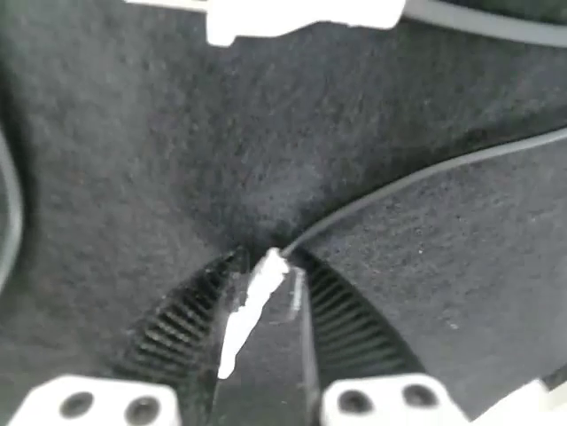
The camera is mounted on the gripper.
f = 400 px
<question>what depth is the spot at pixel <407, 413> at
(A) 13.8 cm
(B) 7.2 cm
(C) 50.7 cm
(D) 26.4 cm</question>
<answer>B</answer>
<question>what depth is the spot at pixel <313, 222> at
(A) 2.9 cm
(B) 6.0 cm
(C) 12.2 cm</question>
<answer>C</answer>
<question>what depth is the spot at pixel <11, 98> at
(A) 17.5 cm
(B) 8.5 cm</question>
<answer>B</answer>
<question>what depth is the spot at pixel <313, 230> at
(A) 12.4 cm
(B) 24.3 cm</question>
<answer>A</answer>
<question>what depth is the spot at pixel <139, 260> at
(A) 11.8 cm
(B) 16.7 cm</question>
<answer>A</answer>
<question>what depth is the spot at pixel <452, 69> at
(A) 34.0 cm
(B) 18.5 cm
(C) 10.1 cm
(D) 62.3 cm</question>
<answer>C</answer>
